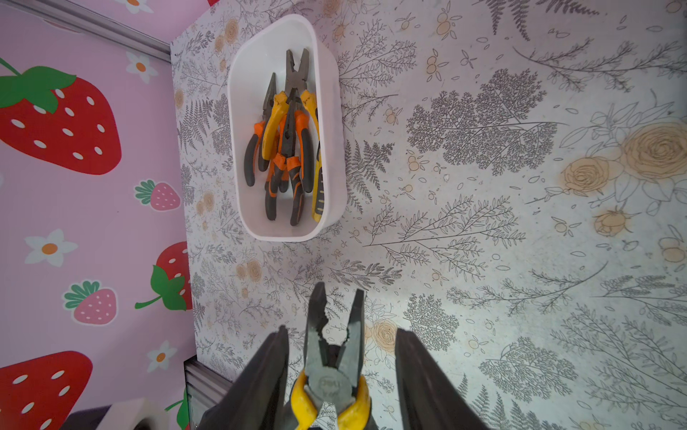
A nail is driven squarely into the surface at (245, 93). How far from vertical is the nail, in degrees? Approximately 67 degrees
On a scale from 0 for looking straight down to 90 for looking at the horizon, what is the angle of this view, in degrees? Approximately 33 degrees
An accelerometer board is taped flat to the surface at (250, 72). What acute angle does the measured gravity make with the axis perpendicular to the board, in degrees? Approximately 74 degrees
